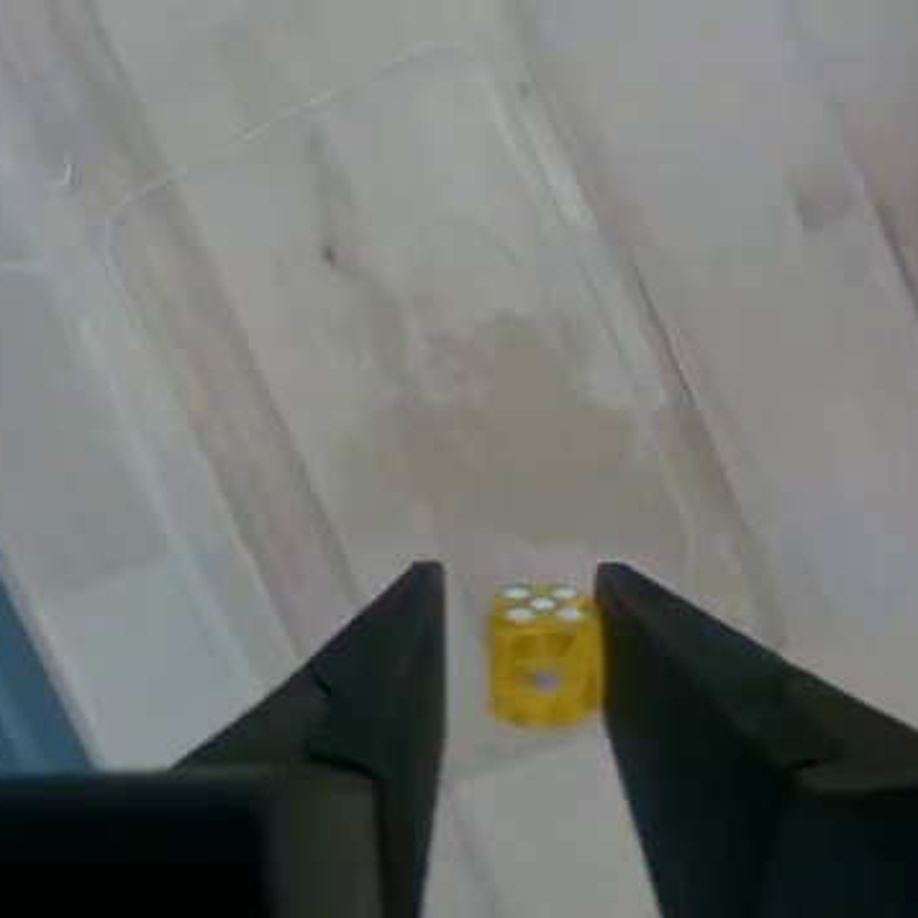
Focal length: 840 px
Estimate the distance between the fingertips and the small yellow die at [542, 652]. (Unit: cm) ~0.7 cm
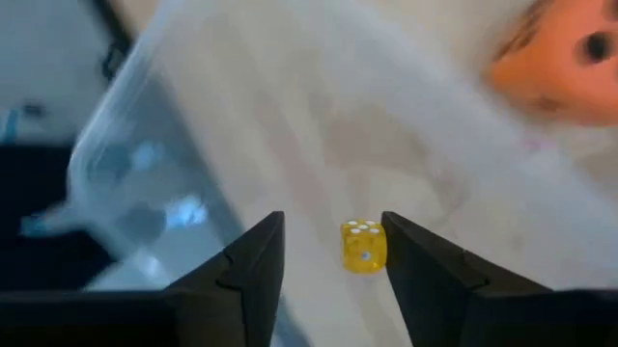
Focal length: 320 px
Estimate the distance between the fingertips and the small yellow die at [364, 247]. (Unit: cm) ~1.4 cm
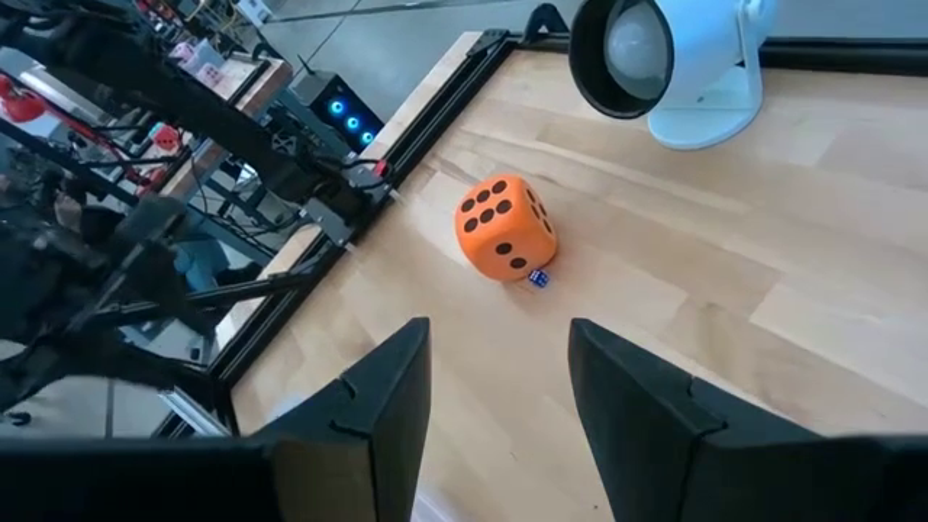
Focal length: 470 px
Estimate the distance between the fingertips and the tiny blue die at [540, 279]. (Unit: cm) ~37.7 cm
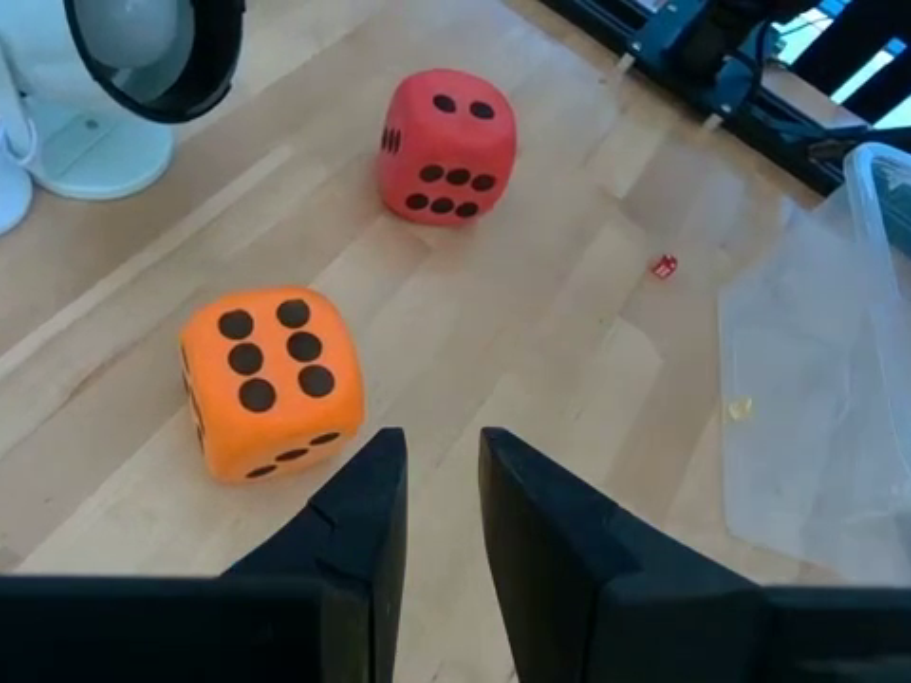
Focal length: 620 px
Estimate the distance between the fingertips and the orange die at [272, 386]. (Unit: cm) ~20.9 cm
